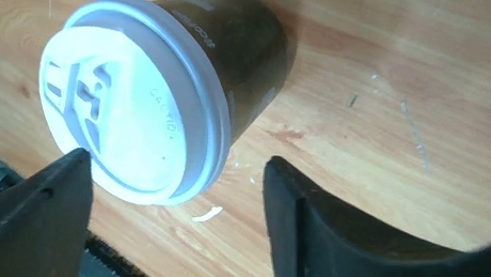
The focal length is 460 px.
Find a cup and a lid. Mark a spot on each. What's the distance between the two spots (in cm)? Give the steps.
Cup: pixel (163, 70), depth: about 15.8 cm
Lid: pixel (122, 101), depth: about 17.8 cm
Gap in the image plane: about 2.0 cm
Depth gap = 17.8 - 15.8 = 2.0 cm
Total distance = sqrt(gap in the image plane^2 + depth gap^2) = sqrt(2.0^2 + 2.0^2) = 2.8 cm
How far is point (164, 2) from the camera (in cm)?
18.6
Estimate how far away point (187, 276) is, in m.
0.37
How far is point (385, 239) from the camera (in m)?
0.08
